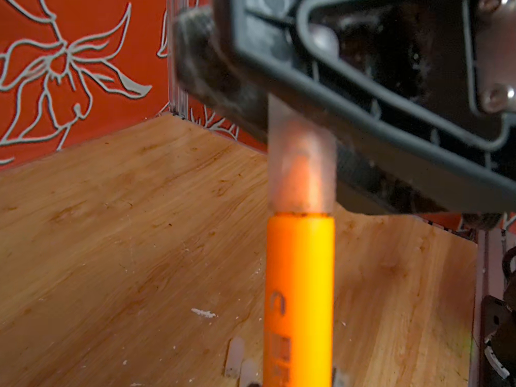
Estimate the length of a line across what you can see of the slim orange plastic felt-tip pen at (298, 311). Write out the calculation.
True size ≈ 1.4 cm
Edge pixels: (264, 311), (332, 312)
Size in pixels = √((332 - 264)² + (312 - 311)²) = 68 px
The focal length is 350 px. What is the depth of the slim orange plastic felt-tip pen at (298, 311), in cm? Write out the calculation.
Depth = focal length · true size / size in pixels = 350 · 1.4 / 68 = 7.2 cm
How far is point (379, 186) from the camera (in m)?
0.102
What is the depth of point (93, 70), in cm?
66.0
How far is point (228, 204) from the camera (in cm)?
57.9
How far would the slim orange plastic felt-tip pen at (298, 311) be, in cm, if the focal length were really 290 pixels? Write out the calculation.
Depth = focal length · true size / size in pixels = 290 · 1.4 / 68 = 6.0 cm
